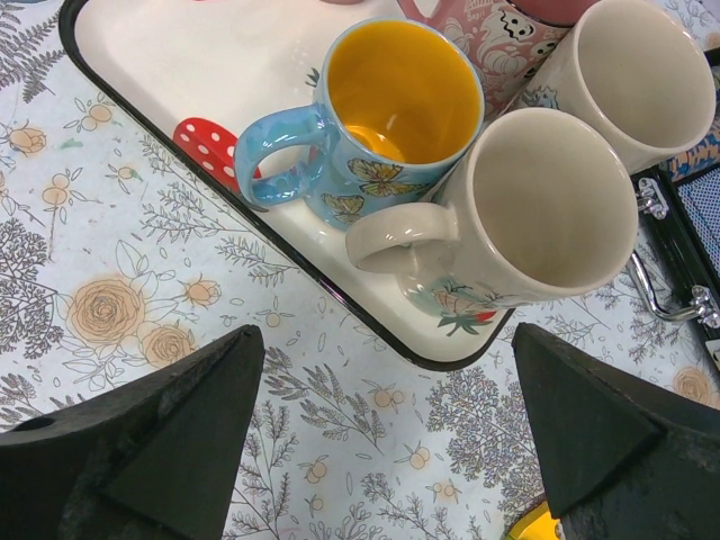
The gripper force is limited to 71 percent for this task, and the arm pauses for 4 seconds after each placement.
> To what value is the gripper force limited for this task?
71 percent
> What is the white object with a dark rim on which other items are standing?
It is a tray.
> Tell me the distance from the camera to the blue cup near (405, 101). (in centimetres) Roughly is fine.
31
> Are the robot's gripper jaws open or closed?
The gripper jaws are open.
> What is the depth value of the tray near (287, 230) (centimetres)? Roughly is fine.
33
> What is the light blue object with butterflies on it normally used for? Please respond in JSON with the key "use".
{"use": "holding beverages for drinking"}
